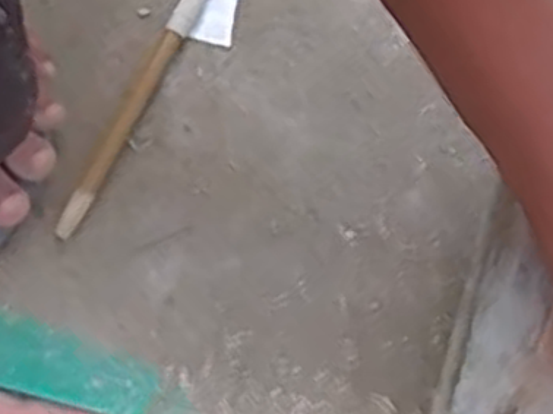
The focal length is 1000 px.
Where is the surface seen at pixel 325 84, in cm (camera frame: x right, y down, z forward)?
(2.3, -5.7, 46.2)

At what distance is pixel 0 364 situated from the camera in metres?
0.235

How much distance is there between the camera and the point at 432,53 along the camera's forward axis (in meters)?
0.308

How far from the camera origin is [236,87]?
0.467 m

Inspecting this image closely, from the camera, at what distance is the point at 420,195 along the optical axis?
440 millimetres

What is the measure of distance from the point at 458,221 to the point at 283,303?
84mm

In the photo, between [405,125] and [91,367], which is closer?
[91,367]

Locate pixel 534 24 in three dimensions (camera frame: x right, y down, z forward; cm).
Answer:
(7.5, -5.3, 28.3)

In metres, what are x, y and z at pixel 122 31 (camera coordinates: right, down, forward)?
(-0.075, -0.086, 0.488)

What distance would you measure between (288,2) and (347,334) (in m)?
0.164

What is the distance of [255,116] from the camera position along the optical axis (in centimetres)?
46.1

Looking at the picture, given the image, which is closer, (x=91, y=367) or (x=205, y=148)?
(x=91, y=367)

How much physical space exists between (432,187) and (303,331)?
8.5 cm

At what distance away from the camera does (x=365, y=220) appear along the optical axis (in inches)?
17.28

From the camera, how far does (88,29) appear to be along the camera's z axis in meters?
0.490

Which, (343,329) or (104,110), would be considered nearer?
(343,329)

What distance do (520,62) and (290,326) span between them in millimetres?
180

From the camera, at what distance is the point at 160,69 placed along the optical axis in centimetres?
47.5

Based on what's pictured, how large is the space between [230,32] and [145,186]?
3.36 inches

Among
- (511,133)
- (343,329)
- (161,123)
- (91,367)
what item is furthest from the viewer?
(161,123)

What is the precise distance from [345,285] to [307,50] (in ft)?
0.380

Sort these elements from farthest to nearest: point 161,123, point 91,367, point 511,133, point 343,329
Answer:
point 161,123
point 343,329
point 511,133
point 91,367

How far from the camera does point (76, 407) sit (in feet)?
0.785
